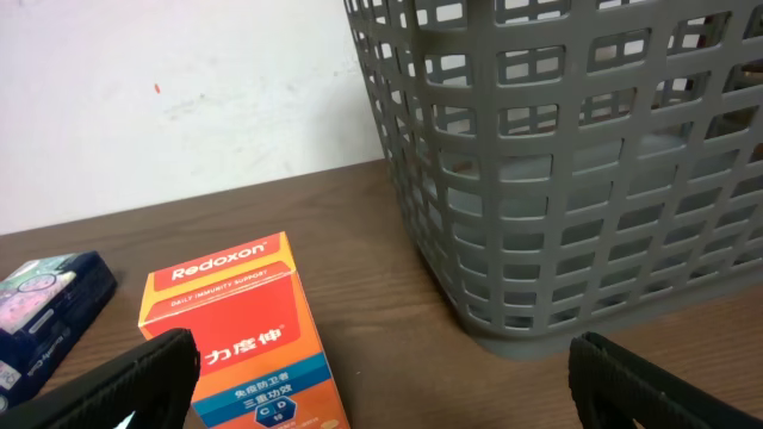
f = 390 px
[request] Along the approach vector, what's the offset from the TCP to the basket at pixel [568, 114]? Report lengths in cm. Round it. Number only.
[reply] 9
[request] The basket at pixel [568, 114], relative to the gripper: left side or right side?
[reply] right
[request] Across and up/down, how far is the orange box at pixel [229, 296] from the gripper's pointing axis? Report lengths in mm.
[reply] 67 left; 33 down
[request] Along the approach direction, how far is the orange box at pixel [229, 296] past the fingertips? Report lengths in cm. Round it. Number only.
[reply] 6
